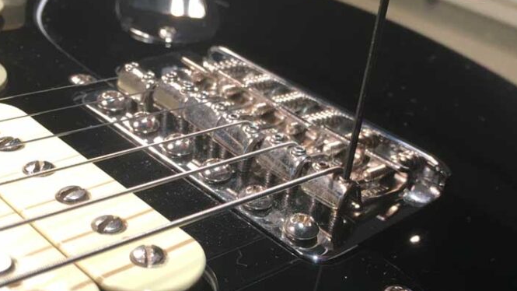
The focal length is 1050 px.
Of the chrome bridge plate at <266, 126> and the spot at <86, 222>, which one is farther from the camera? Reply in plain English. the chrome bridge plate at <266, 126>
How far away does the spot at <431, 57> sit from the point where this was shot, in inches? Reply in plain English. I'd estimate 11.5 in.
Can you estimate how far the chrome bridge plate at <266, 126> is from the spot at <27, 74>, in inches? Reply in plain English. Somewhere around 2.2 in.
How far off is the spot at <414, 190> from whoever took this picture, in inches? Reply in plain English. I'd estimate 9.0 in.
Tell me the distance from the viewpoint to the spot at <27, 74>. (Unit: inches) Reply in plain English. I'd say 9.5 in.
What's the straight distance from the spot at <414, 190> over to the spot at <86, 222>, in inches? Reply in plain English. Straight line: 3.0 in.
